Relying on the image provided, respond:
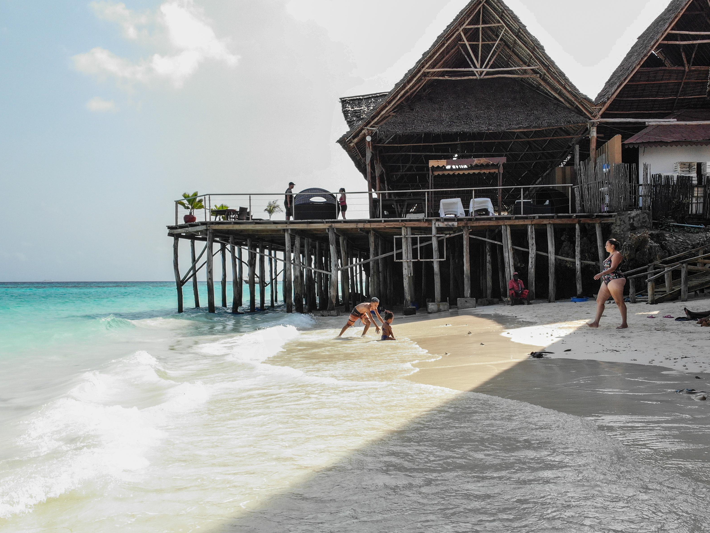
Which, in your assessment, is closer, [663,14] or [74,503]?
[74,503]

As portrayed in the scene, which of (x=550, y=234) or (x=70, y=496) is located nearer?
(x=70, y=496)

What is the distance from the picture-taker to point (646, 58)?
634 inches

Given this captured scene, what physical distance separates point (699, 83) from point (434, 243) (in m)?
8.91

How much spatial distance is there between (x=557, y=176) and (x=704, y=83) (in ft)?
15.1

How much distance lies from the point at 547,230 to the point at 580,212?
5.49 feet

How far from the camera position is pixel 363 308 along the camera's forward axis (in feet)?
34.7

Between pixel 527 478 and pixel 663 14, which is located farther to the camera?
pixel 663 14

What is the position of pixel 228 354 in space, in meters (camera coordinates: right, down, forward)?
(-2.04, 1.42, 9.30)

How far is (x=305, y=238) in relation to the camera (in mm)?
19591

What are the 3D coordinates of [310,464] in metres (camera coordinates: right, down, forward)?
(-0.26, 1.13, 3.26)

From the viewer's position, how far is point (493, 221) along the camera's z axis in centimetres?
1636

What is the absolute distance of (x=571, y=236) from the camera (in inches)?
699

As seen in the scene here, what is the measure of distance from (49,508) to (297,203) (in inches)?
616

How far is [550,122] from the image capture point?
16.8 metres

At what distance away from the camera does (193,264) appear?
64.2 feet

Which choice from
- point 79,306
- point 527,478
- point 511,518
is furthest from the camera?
point 79,306

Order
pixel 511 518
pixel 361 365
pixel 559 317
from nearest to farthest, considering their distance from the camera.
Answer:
pixel 511 518, pixel 361 365, pixel 559 317

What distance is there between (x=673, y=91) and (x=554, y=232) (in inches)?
206

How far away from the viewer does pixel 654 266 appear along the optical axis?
13172 mm

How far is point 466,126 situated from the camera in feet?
55.9

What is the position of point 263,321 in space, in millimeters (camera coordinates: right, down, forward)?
(-2594, 1557, 16295)

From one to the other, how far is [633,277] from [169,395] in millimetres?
10855
